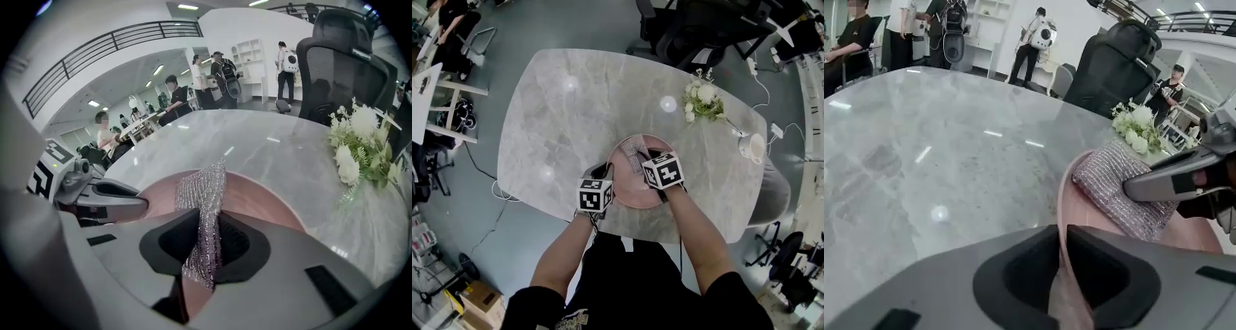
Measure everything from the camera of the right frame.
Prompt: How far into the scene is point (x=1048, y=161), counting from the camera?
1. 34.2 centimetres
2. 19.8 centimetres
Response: 2. 19.8 centimetres

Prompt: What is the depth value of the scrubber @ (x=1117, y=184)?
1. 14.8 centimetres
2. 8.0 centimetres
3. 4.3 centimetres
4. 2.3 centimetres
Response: 1. 14.8 centimetres

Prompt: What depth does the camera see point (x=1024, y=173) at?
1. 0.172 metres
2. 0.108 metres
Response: 1. 0.172 metres

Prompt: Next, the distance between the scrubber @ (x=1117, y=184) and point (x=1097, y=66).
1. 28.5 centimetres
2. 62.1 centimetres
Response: 2. 62.1 centimetres

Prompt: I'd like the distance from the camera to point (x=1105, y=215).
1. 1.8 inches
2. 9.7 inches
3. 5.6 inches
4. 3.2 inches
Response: 3. 5.6 inches

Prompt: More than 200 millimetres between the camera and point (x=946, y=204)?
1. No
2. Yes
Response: 1. No

